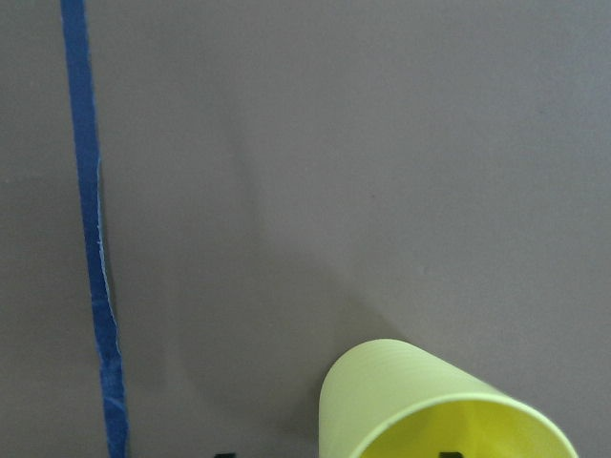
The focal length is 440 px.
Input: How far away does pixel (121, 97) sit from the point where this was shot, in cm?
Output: 18.4 centimetres.
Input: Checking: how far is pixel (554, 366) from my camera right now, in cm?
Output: 21.1 centimetres.
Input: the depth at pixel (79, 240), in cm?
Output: 18.6 centimetres.
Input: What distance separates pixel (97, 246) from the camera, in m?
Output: 0.187 metres.
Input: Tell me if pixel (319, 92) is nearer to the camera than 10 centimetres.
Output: Nope.
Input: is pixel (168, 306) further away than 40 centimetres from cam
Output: Nope.
